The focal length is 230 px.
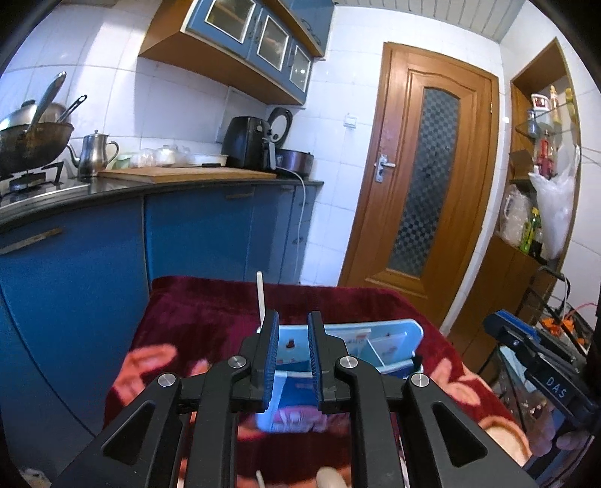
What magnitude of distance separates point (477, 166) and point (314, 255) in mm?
1322

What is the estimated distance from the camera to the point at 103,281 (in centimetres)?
37.1

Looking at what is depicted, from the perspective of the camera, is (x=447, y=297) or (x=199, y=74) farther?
(x=447, y=297)

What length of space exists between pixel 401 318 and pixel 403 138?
1.218 m

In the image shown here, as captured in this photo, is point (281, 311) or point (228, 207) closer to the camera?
point (281, 311)

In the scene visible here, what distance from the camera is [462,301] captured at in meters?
1.273

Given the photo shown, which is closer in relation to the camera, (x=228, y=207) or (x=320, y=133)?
(x=228, y=207)

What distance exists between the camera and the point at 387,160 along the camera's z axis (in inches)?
50.15

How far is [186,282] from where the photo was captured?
44.1cm

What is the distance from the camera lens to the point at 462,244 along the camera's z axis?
4.032 ft

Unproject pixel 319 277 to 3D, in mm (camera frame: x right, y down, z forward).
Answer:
(182, 154, 1708)

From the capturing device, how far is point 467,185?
1114 mm

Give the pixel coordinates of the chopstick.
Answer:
[260, 295]

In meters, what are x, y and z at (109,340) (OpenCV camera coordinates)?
(-0.450, 0.203, 0.401)

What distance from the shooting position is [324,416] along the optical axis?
18.7 cm

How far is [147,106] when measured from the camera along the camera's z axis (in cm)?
68.5

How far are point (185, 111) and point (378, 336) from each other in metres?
1.214

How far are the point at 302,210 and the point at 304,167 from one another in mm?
267
